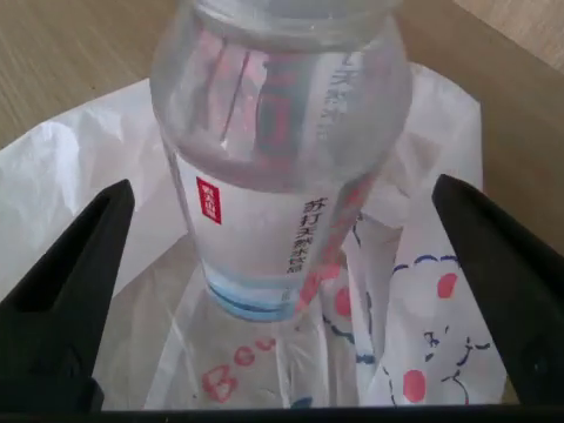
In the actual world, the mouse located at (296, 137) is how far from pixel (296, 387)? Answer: There isn't a mouse in this view.
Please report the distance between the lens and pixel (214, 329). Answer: 7.8 in
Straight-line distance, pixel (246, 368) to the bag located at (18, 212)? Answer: 5.2 in
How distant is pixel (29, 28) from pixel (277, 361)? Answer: 12.8 in
